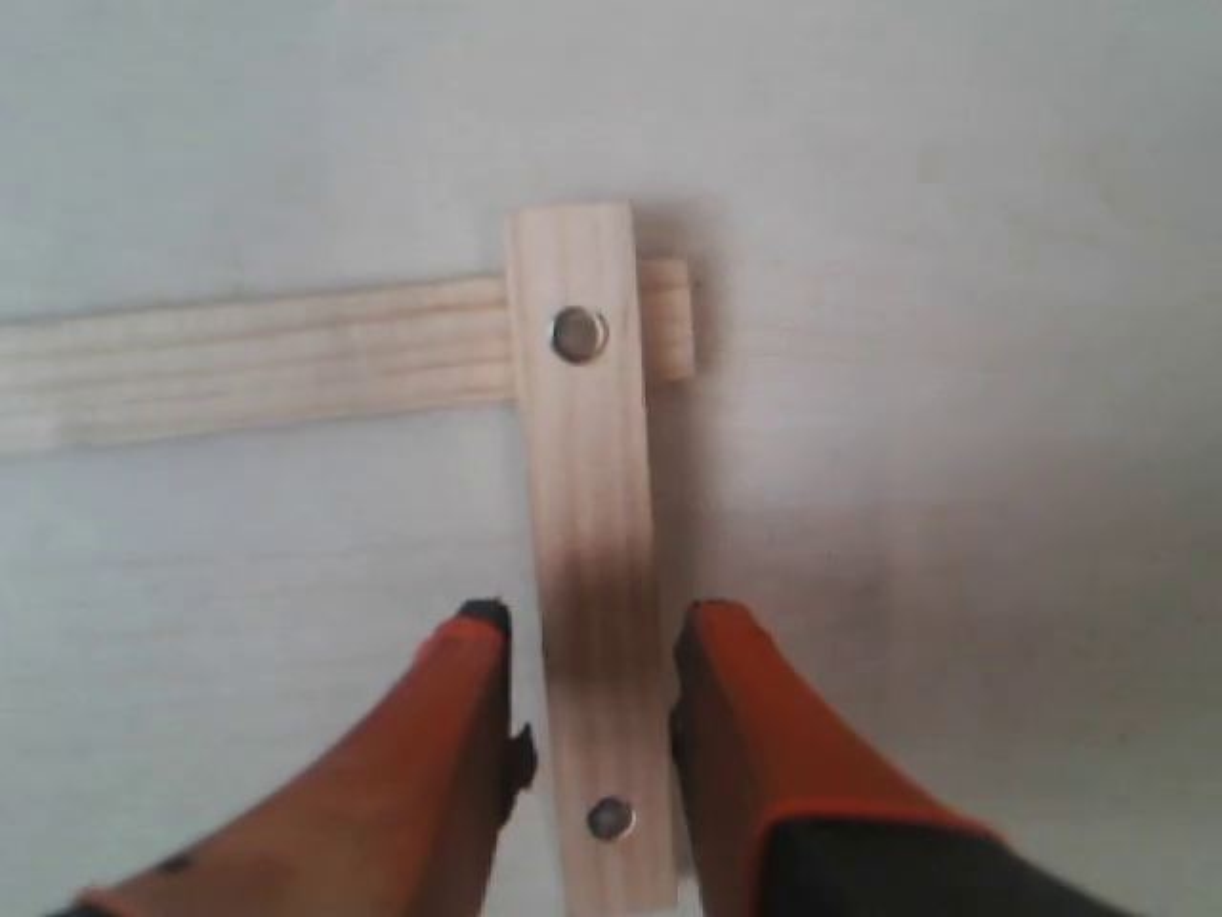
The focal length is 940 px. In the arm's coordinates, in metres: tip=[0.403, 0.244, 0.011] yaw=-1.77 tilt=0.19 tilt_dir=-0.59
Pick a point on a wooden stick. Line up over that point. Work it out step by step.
Wooden stick: pixel (159, 373)
Going straight down, the gripper lands at: (595, 623)
Error right in the image ≈ -0.062 m
Error up in the image ≈ 0.033 m
Image right, in the arm's axes = (cos(yaw), sin(yaw)) = (cos(-1.77), sin(-1.77)) = (-0.198, -0.980)
Image up, in the arm's axes = (-sin(yaw), cos(yaw)) = (0.980, -0.198)
Move = error right × image right + error up × image up = -0.062 × (-0.198, -0.980) + 0.033 × (0.980, -0.198) = (0.045, 0.054) m
Goal = tip + move = (0.403, 0.244) + (0.045, 0.054) = (0.448, 0.298) m
Distance to move = √(0.045² + 0.054²) = 0.070 m
Lined up before the move (within 0.02 m)? 0.070 ≥ 0.02, so no
